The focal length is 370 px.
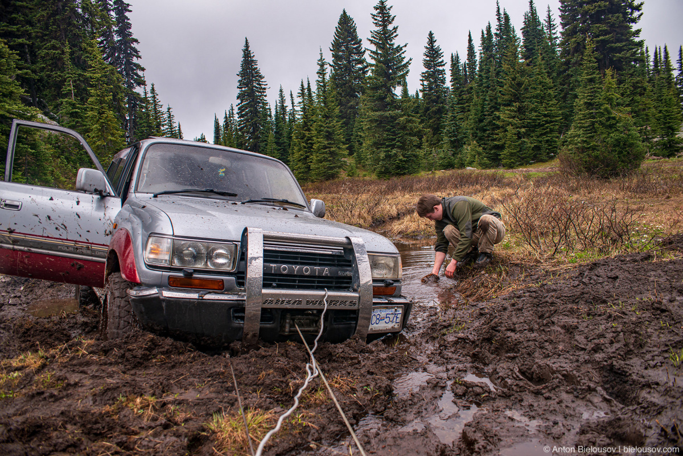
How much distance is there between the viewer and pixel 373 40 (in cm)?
3866

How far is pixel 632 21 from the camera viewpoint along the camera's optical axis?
140 ft

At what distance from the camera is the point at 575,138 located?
67.3ft

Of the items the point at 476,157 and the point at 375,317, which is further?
the point at 476,157

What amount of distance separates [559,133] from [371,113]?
75.7 ft

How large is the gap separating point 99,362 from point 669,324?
11.6ft

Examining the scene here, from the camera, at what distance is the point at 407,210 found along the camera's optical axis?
45.1 ft

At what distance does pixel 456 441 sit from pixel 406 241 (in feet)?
27.8

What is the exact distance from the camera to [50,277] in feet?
11.5

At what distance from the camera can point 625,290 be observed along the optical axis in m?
3.17

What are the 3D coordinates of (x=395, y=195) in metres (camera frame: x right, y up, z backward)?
(2.52, 1.49, -17.11)

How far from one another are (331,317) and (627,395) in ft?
5.59

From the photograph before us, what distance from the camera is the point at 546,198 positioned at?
771 cm

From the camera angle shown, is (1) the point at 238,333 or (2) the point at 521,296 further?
(2) the point at 521,296

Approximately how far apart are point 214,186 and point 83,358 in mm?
1735

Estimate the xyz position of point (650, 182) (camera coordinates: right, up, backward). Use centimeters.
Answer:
(903, 132, -1077)

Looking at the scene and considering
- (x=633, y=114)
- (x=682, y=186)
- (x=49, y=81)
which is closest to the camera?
(x=682, y=186)

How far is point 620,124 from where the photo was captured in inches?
599

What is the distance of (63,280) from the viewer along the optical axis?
3525 mm

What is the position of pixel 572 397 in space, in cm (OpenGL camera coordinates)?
(128, -93, -203)

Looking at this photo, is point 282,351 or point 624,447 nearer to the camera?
point 624,447

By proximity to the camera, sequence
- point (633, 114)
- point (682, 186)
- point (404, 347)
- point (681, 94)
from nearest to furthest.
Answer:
point (404, 347) < point (682, 186) < point (633, 114) < point (681, 94)

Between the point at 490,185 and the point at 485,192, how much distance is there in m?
3.10
